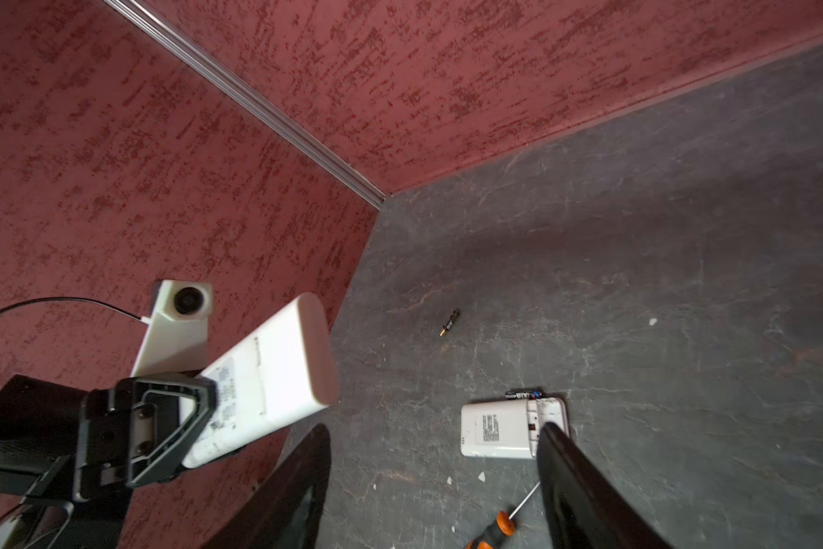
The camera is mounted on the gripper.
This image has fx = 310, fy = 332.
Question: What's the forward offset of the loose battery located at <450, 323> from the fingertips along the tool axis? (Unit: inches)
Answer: 13.2 inches

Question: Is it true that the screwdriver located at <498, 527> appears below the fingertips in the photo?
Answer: Yes

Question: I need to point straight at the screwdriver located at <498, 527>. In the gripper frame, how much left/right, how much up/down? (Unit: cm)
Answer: Right 7.1 centimeters, down 26.6 centimeters

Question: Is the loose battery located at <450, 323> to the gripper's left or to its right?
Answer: Right

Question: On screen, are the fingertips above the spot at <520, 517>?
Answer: Yes

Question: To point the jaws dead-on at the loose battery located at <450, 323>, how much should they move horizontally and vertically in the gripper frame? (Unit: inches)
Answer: Right 1.5 inches, down 8.1 inches

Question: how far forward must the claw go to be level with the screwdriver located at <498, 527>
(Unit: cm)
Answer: 10.2 centimeters

